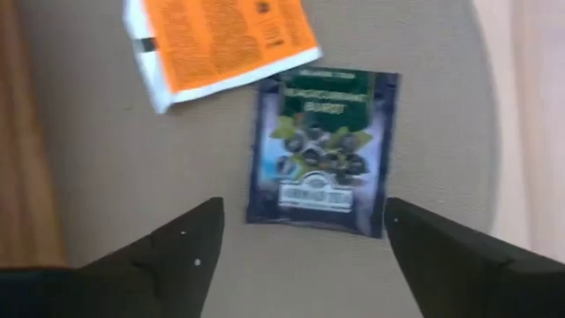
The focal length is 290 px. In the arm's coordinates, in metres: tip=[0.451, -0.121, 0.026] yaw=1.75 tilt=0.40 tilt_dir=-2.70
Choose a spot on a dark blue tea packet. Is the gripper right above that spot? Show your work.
Dark blue tea packet: at (322, 154)
Going straight down, the gripper lands at: (308, 201)
Offset right in the image ≈ 0.007 m
Offset up in the image ≈ 0.022 m
Image right, in the arm's axes = (cos(yaw), sin(yaw)) = (cos(1.75), sin(1.75)) = (-0.178, 0.984)
Image up, in the arm's axes = (-sin(yaw), cos(yaw)) = (-0.984, -0.178)
Move = offset right · image right + offset up · image up = 0.007 · (-0.178, 0.984) + 0.022 · (-0.984, -0.178) = (-0.023, 0.003) m
Target = tip + move = (0.451, -0.121) + (-0.023, 0.003) = (0.428, -0.118) m
Distance to move = √((-0.023)² + 0.003²) = 0.023 m
Lined up (within 0.02 m)? 0.023 ≥ 0.02, so no
